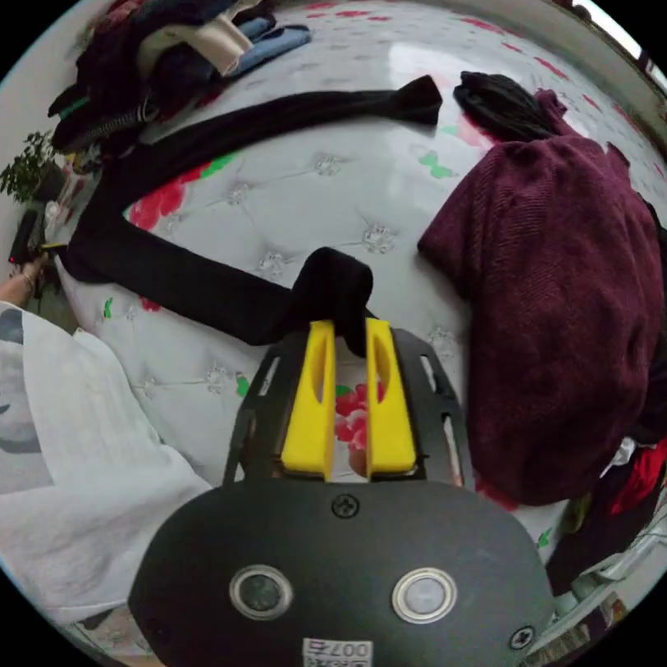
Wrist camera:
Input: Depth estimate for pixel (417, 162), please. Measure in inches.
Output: The camera sees pixel (417, 162) at a depth of 10.0 in.
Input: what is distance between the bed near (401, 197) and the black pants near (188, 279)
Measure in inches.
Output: Measured in 3D, the distance from the bed near (401, 197) to the black pants near (188, 279) is 12.1 in.
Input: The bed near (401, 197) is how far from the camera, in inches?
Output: From where the picture was taken, the bed near (401, 197) is about 10.0 in away.
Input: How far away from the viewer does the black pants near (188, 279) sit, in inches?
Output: In camera coordinates, the black pants near (188, 279) have a depth of 11.1 in.
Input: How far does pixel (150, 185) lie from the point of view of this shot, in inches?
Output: Judging by eye, pixel (150, 185) is 13.0 in from the camera.
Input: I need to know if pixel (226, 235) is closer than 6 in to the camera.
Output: No.
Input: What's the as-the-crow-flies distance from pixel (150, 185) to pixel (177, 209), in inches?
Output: Between pixel (150, 185) and pixel (177, 209), the distance is 5.7 in.
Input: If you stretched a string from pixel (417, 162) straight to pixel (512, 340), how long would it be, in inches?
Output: Between pixel (417, 162) and pixel (512, 340), the distance is 10.3 in.
